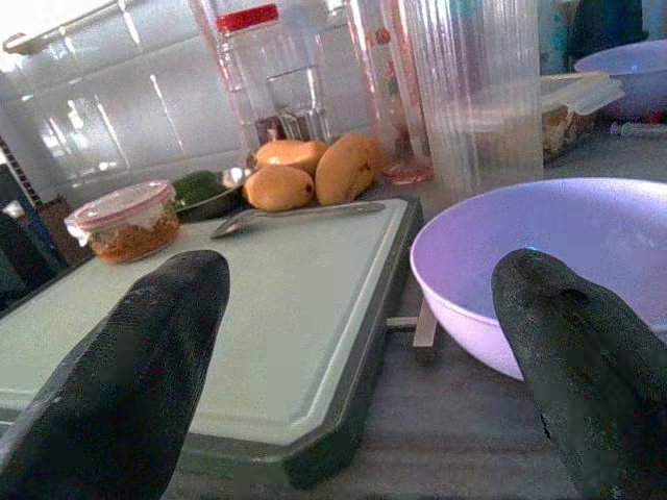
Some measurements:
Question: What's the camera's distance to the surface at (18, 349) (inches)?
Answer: 13.1 inches.

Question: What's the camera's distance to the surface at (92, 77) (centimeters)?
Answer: 89.3 centimeters.

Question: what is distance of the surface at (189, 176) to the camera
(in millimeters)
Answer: 565 millimeters.

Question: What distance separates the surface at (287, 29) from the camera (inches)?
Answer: 22.7 inches.

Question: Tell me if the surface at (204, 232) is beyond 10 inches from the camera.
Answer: Yes.

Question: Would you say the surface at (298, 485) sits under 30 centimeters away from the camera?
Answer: Yes.

